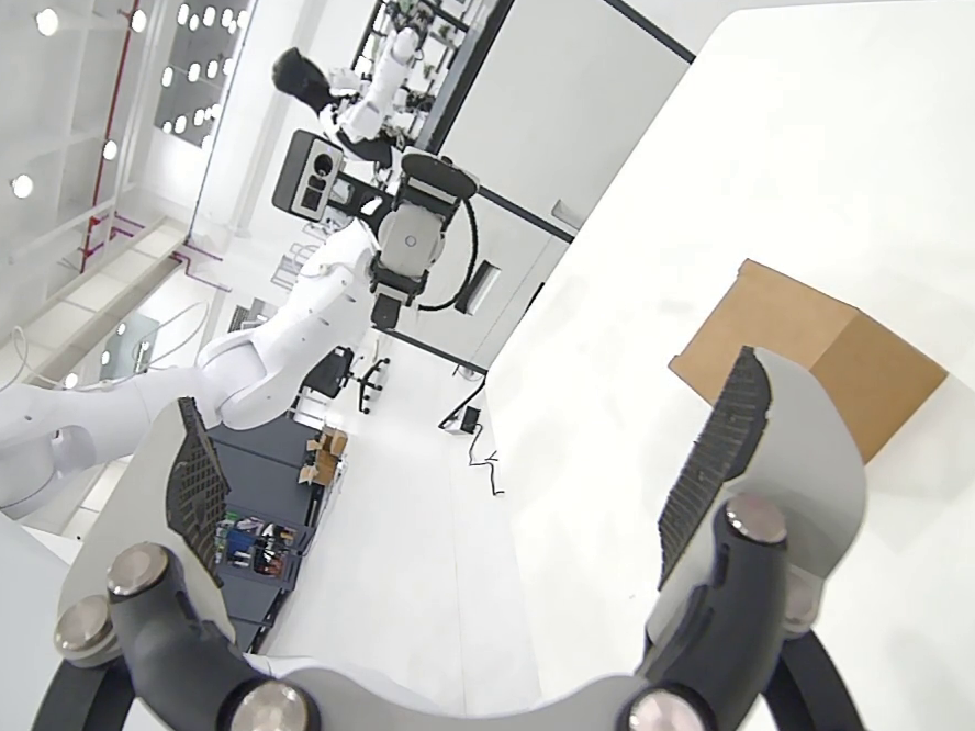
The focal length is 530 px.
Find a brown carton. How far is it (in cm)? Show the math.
Location: (875, 378)
Endpoints: (706, 319), (911, 415)
Size in the image = sqrt((911 - 706)^2 + (415 - 319)^2) = 226 px
Real size ≈ 11.7 cm
Distance from the camera = focal length * real size / size in the image = 530 * 11.7 / 226 = 27.4 cm
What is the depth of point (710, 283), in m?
0.46
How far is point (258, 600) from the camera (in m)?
4.76
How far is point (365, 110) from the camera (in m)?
1.91
